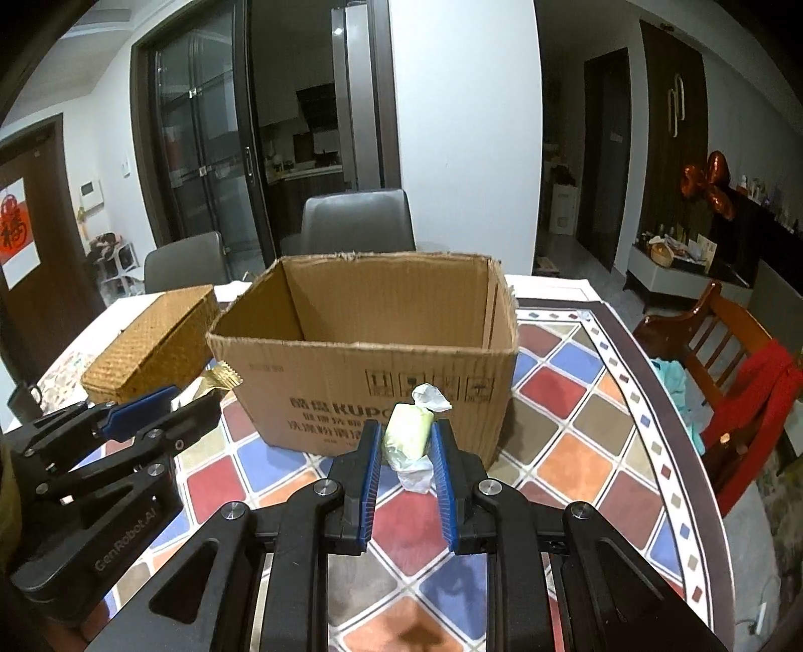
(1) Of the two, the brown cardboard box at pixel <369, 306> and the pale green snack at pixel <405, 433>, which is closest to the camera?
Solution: The pale green snack.
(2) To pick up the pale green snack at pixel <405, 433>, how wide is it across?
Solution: Approximately 0.7 in.
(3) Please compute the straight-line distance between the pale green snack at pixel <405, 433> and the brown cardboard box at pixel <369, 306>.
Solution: Approximately 9.3 in.
